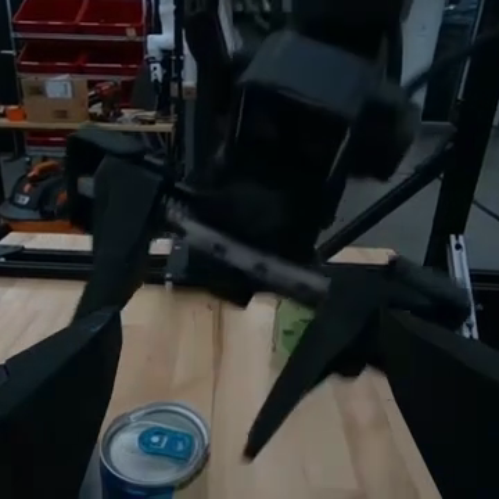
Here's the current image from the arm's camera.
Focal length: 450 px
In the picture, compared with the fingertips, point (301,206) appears higher.
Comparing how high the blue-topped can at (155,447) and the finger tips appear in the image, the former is lower.
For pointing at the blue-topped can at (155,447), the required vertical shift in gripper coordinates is down.
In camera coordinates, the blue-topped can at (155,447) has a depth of 0.209 metres.
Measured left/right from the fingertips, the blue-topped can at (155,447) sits 0.037 metres to the left.
